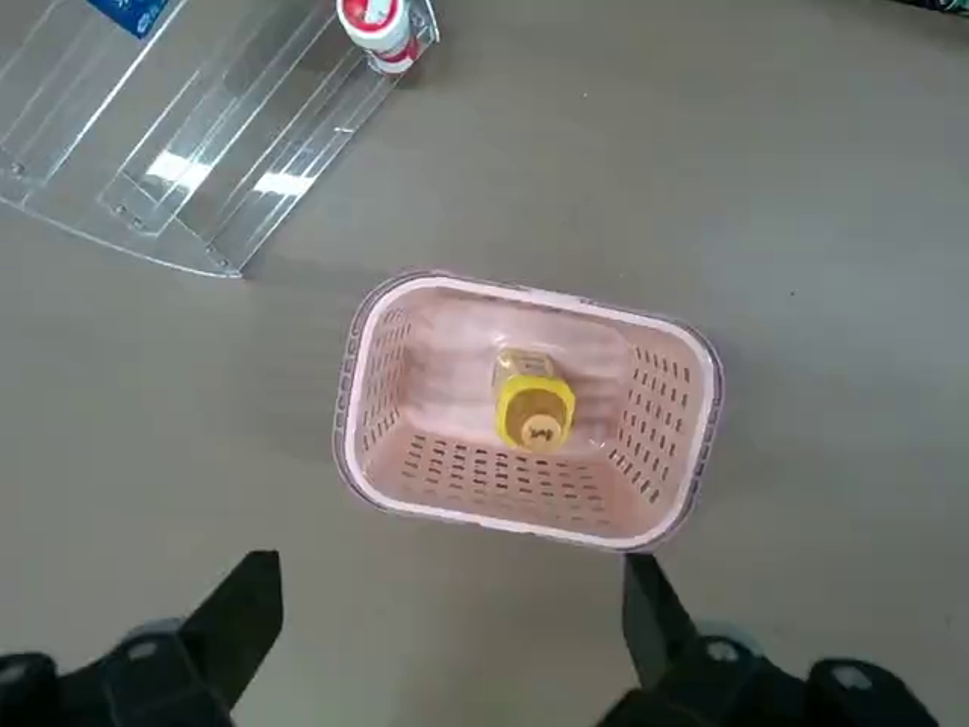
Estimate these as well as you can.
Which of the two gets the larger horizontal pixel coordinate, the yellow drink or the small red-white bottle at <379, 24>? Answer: the yellow drink
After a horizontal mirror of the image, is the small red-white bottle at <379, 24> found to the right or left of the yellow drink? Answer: right
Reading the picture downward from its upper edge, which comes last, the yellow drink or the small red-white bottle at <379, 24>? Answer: the yellow drink
